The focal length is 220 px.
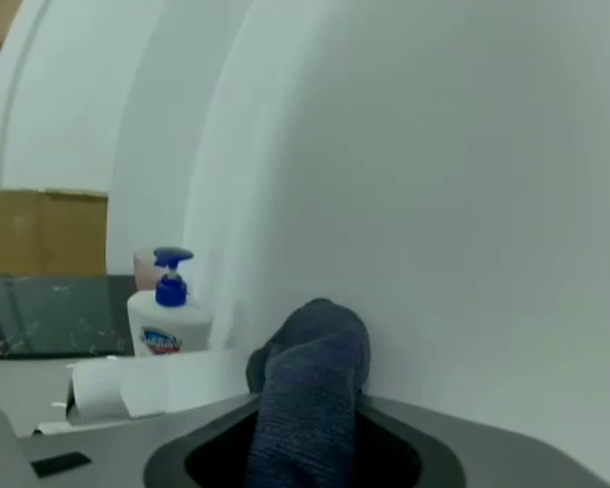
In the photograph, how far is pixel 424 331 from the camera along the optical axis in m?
0.09

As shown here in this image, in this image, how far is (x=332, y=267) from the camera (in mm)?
139

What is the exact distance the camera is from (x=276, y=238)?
0.20m

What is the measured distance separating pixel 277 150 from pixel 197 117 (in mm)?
441

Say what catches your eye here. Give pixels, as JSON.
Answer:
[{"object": "cloth", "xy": [305, 415]}]

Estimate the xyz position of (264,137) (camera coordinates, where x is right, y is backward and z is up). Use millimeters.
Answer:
(-46, -252, 126)

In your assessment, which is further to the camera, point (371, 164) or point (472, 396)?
point (371, 164)

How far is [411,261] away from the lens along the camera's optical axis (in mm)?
98

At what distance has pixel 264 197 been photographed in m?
0.23

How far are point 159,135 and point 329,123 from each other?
0.52 meters

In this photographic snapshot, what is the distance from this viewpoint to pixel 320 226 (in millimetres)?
154

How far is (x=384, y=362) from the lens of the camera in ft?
0.32

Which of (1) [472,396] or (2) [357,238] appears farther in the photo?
(2) [357,238]

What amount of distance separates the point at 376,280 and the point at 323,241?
50 mm

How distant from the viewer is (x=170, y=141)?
0.49 meters

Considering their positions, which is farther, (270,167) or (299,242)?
(270,167)

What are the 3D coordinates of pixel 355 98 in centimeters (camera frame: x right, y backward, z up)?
(3.4, -14.2, 10.0)

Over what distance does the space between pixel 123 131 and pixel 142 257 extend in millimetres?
319
